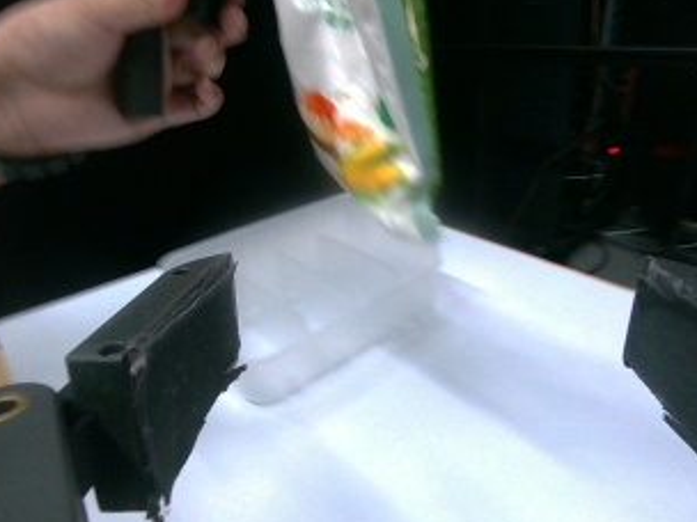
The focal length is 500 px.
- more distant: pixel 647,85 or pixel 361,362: pixel 647,85
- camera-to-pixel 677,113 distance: 1.79 metres
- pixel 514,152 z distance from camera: 1.64 metres
